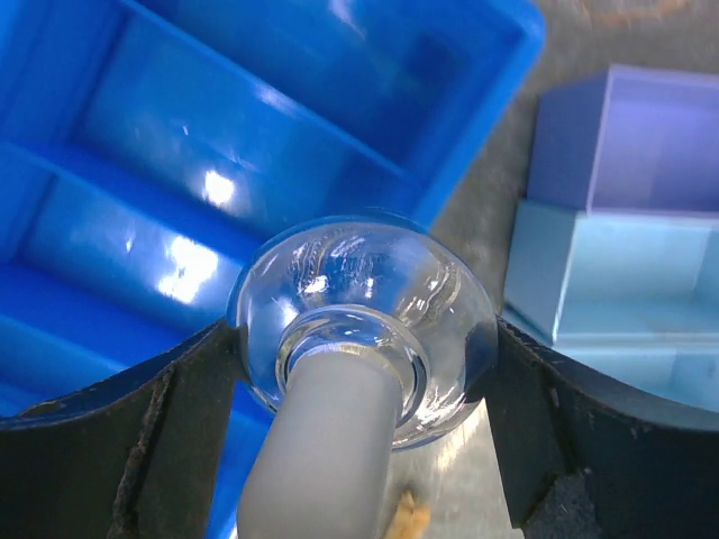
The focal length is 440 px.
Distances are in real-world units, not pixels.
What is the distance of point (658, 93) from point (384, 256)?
239 mm

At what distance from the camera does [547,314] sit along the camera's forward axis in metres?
0.26

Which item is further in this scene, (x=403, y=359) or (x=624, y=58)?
(x=624, y=58)

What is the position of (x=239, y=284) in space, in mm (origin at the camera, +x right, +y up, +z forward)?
(-36, -4, 127)

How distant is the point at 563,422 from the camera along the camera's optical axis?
8.6 centimetres

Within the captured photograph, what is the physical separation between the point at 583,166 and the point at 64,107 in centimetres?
28.3

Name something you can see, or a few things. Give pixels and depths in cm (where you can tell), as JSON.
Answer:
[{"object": "round clear glass flask", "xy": [362, 281]}, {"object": "blue compartment bin", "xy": [225, 135], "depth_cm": 26.6}]

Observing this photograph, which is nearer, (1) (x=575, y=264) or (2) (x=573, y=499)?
(2) (x=573, y=499)

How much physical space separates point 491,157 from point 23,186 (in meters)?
0.28

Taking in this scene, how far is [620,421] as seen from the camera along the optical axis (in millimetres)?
66

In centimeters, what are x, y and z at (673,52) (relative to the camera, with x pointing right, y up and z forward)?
(20.8, 14.8, 29.5)

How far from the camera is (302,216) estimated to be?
0.935 ft

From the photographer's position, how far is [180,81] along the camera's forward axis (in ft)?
0.84

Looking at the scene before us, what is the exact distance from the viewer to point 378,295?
0.11 metres

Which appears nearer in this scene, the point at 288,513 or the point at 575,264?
the point at 288,513

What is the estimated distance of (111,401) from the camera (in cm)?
7.9

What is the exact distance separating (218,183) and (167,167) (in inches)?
1.20

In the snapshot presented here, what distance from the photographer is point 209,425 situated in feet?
0.38
